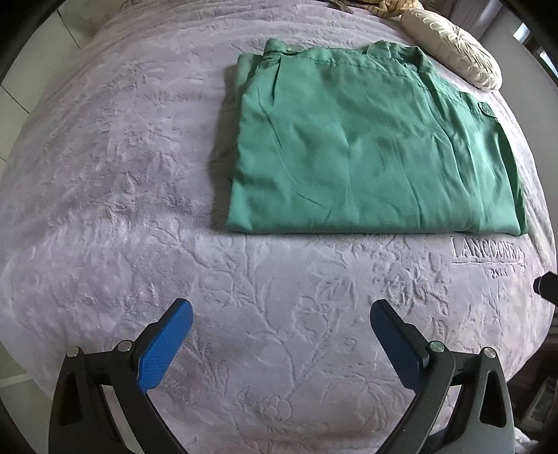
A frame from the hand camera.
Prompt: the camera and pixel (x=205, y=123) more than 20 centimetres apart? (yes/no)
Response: Yes.

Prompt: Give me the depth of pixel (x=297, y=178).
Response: About 22.4 centimetres.

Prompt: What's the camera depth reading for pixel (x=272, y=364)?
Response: About 20.5 centimetres.

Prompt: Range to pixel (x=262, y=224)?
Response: About 22.4 centimetres.

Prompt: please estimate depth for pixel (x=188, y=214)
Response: About 22.9 centimetres.

